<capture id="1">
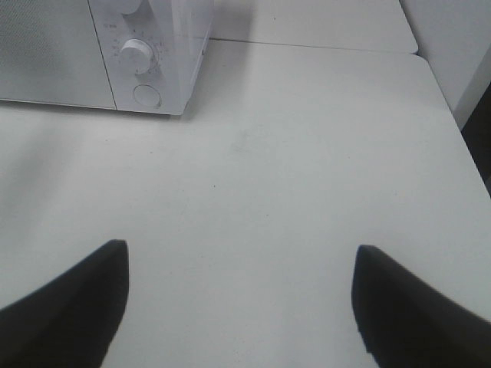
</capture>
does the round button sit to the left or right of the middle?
Left

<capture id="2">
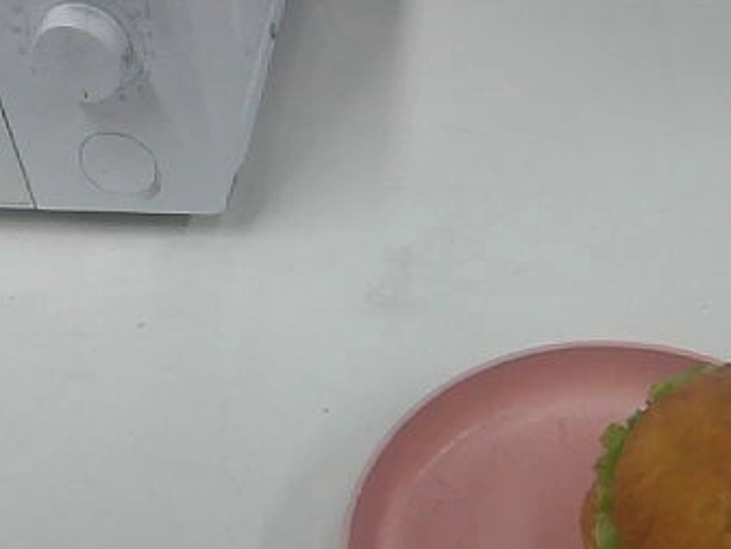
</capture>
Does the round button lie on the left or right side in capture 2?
Left

